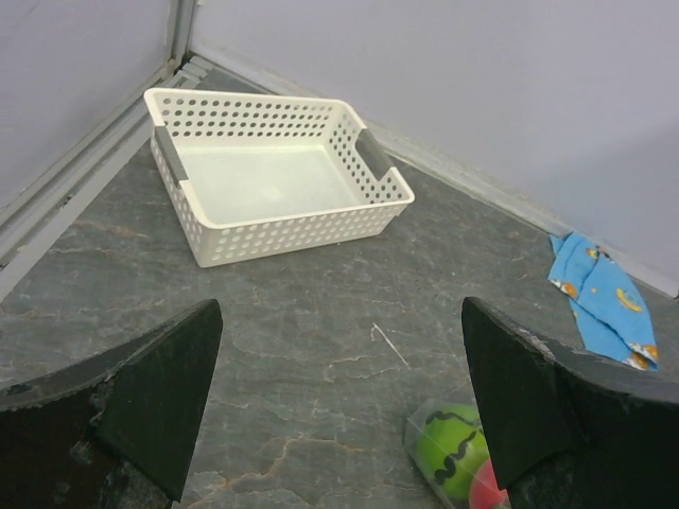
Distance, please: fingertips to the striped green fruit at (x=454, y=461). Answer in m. approximately 0.289 m
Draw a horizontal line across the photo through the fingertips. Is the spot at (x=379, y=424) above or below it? below
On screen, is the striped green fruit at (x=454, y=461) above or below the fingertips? below
